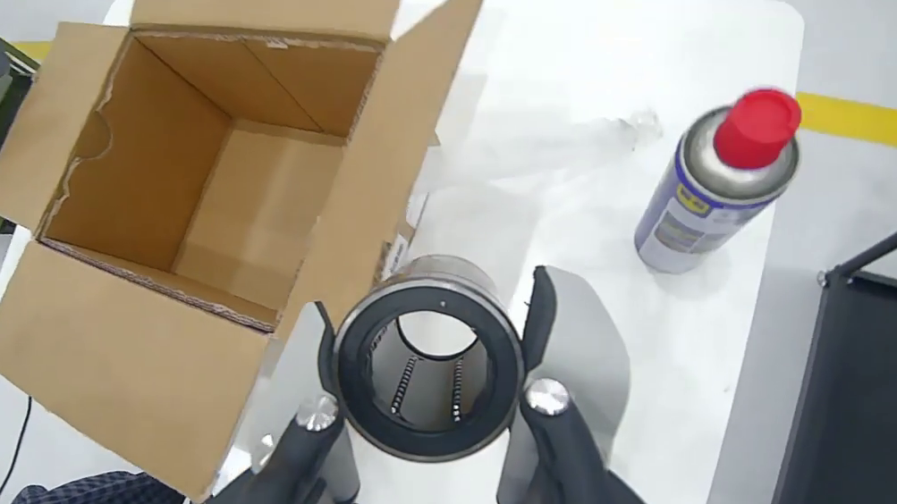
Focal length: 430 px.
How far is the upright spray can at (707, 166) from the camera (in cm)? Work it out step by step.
Actual size: about 6.7 cm
Edge pixels: (681, 136), (752, 219)
Size in the image = sqrt((752 - 681)^2 + (219 - 136)^2) = 109 px
Distance = focal length * actual size / size in the image = 430 * 6.7 / 109 = 26.4 cm
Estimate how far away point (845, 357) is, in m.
0.788
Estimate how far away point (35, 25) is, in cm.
176.3
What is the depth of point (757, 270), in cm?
36.3
